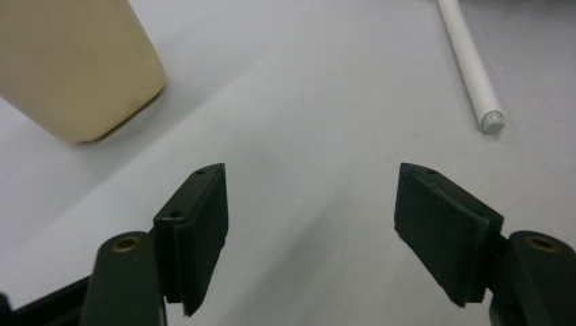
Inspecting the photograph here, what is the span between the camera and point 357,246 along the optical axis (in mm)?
147

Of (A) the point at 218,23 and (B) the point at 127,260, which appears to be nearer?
(B) the point at 127,260

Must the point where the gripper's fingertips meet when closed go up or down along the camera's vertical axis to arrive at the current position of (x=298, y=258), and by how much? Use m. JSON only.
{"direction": "down", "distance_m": 0.040}

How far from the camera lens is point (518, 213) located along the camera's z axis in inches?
5.81

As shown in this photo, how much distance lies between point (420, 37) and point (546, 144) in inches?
4.52

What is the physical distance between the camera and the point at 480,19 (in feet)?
0.762

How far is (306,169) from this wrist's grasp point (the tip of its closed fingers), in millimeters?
60

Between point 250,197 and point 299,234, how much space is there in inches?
1.38

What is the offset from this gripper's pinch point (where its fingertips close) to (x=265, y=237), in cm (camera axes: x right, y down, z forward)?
(-2.1, 3.1, 4.0)

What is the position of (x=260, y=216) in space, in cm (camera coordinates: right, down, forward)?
(-1.5, 2.9, 16.0)

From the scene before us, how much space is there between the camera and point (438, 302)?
0.427 feet

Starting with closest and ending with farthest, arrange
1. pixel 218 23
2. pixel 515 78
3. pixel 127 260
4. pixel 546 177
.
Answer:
1. pixel 127 260
2. pixel 546 177
3. pixel 515 78
4. pixel 218 23

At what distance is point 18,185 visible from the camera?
0.187 m

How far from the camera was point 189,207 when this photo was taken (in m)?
0.073

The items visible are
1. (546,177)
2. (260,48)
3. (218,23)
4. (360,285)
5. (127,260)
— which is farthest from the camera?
(218,23)

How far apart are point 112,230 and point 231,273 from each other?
7.5 centimetres

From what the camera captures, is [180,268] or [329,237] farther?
[329,237]

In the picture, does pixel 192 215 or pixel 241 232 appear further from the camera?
pixel 241 232

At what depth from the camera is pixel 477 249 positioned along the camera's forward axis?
0.222 ft

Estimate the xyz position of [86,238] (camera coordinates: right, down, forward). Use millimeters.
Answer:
(-112, 42, 163)

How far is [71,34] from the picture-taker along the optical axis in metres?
0.148

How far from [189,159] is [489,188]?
6.79 inches

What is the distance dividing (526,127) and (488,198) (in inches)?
2.33

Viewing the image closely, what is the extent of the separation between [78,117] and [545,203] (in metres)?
0.263

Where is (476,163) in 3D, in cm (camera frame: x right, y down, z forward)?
(10.6, 0.0, 16.5)

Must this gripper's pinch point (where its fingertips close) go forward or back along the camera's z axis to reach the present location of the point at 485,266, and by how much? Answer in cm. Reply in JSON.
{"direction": "back", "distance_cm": 4.5}

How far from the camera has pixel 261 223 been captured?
158mm
